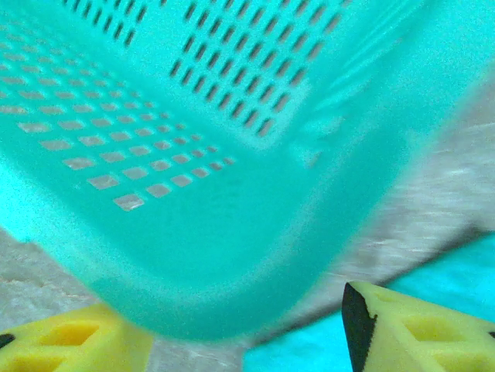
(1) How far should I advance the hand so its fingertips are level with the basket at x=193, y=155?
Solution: 6.3 cm
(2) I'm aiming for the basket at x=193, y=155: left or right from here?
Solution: left
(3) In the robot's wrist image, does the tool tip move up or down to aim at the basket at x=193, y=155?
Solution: up
